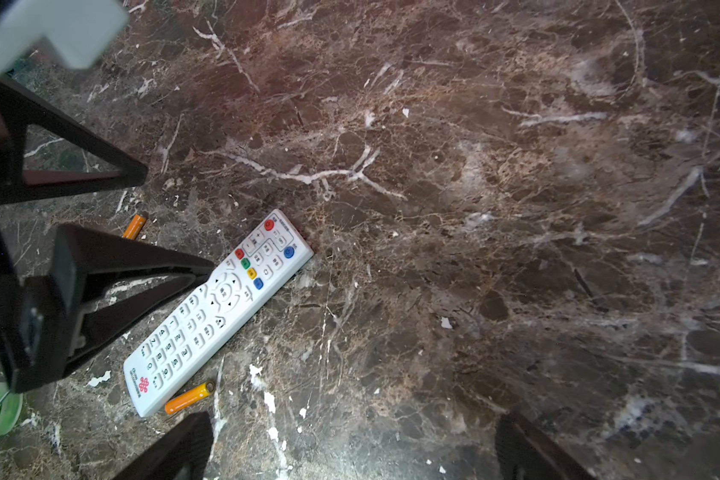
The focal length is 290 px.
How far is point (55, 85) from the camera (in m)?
0.458
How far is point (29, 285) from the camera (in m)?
0.105
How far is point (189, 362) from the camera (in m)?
0.222
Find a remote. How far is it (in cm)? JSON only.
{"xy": [271, 254], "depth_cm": 22.3}
